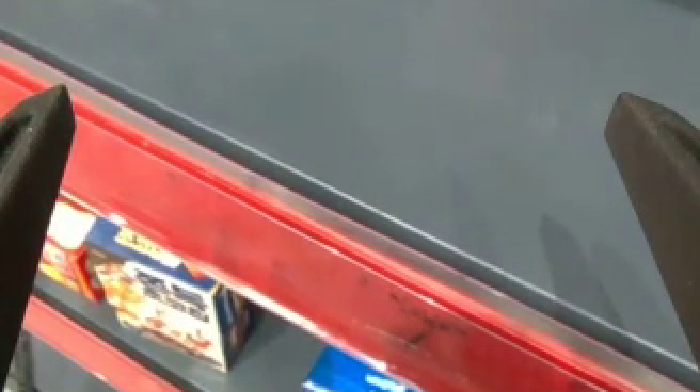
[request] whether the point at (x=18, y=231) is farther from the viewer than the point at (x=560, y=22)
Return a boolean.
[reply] False
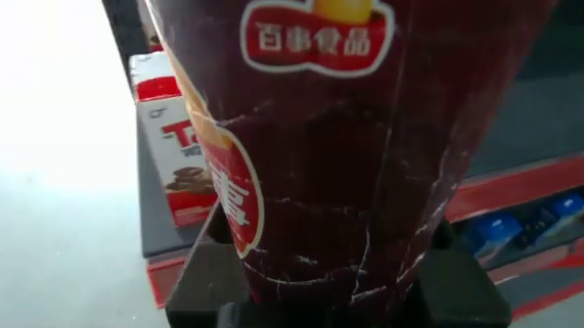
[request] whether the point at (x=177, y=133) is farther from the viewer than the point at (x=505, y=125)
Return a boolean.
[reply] False
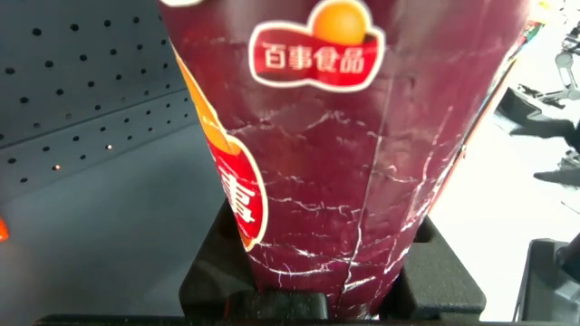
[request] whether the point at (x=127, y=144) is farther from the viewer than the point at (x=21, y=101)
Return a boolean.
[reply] True
